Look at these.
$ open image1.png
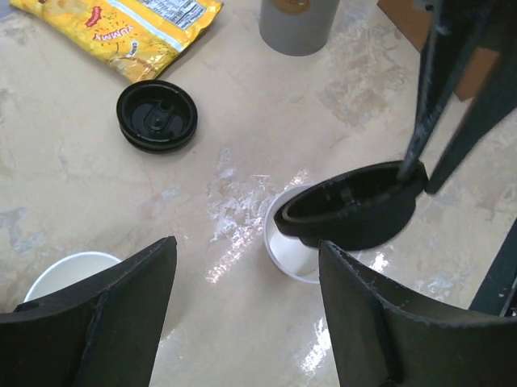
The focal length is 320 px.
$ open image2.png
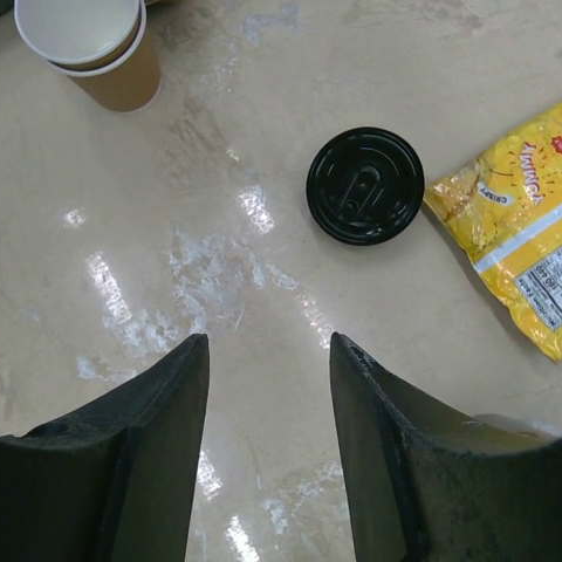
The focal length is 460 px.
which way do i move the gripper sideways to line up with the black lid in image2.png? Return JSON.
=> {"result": "right"}
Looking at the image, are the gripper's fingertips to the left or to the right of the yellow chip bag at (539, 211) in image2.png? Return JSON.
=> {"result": "left"}
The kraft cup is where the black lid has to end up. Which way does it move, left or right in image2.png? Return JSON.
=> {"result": "left"}
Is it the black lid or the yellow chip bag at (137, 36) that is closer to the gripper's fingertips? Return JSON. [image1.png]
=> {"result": "black lid"}
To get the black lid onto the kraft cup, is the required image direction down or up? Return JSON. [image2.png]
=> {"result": "up"}
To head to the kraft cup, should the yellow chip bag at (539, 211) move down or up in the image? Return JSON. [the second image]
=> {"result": "up"}
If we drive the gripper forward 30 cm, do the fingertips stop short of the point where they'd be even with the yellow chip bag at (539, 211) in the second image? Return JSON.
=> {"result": false}
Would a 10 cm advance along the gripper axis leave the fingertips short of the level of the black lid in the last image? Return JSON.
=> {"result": true}
